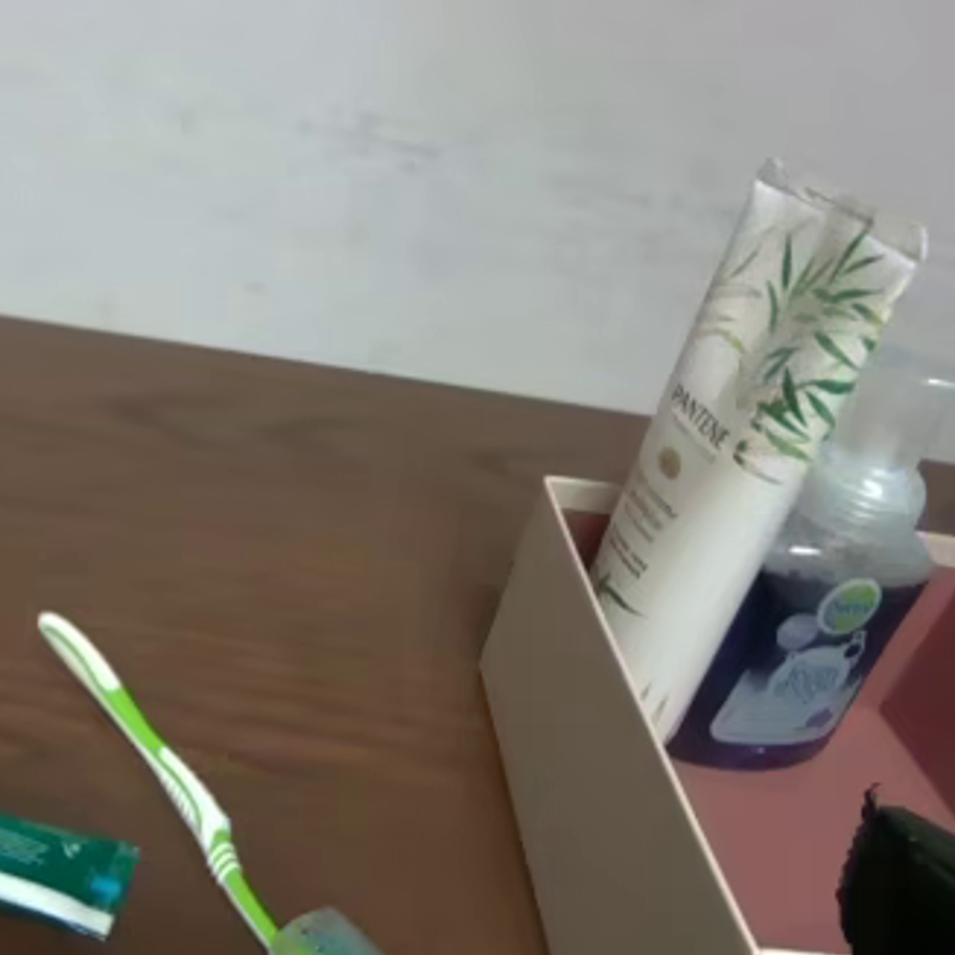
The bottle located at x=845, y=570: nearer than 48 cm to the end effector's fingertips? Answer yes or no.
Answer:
Yes
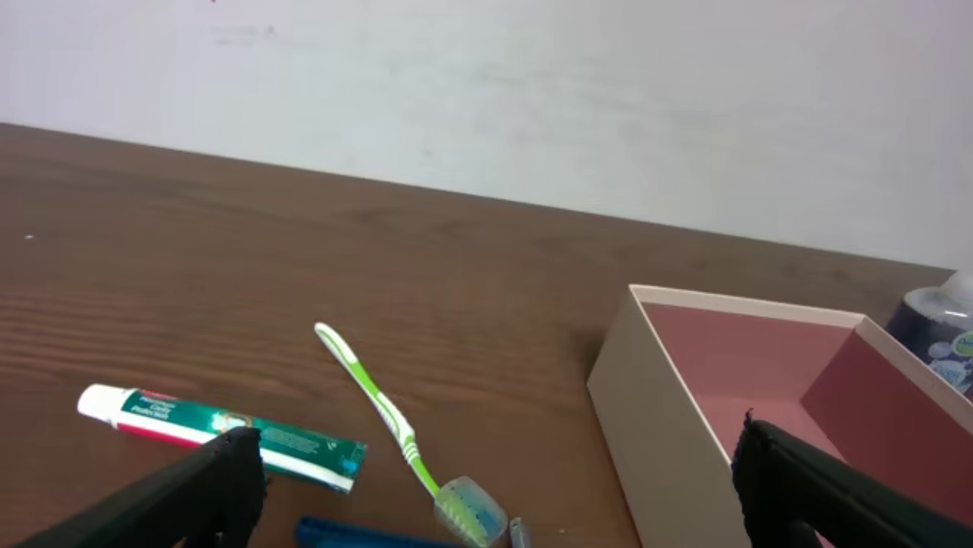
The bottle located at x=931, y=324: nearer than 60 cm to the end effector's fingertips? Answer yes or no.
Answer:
Yes
